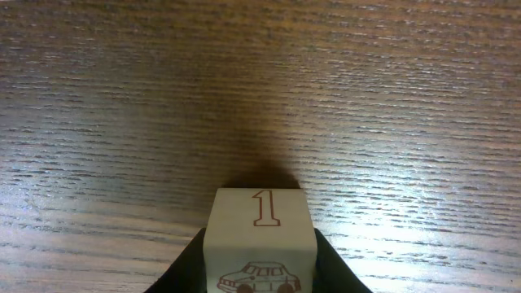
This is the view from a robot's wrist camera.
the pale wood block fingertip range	24 mm.
